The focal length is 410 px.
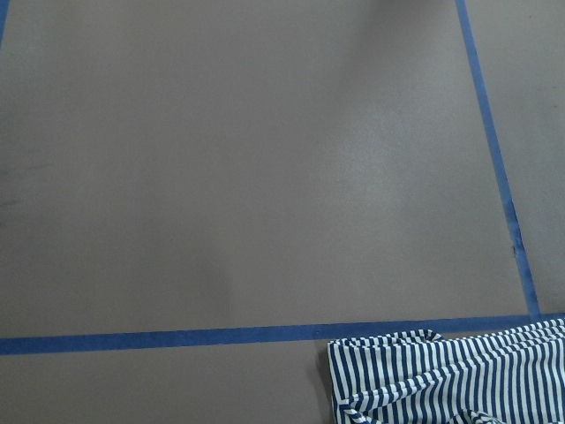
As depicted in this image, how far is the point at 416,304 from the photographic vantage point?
294mm

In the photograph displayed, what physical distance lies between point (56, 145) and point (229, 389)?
8.13 inches

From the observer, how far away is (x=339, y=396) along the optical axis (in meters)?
0.265

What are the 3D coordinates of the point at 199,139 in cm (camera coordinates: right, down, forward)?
(-6.2, -5.7, 30.9)

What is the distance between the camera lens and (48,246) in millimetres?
269

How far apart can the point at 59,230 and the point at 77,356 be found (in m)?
0.082

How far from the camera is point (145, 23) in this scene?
1.097 ft

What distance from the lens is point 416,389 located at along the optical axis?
269mm

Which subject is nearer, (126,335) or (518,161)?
(126,335)

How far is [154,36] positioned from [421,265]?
0.276 metres

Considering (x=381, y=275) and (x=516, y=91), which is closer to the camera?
(x=381, y=275)

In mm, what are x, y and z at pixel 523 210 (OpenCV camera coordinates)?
(195, -3, 332)

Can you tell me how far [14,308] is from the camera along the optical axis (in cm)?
25.4

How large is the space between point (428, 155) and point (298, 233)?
5.07 inches

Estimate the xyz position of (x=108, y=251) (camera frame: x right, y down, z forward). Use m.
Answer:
(-0.116, 0.024, 0.273)

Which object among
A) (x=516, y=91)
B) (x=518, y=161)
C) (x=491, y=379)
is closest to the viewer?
(x=491, y=379)

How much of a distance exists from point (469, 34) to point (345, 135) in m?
0.172

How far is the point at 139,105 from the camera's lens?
0.310m

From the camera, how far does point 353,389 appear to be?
0.266 m

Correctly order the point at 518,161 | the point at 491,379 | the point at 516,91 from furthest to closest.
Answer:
the point at 516,91 → the point at 518,161 → the point at 491,379

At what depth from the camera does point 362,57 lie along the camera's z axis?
1.166ft

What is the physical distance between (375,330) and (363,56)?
0.750 feet

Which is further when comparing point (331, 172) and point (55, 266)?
point (331, 172)
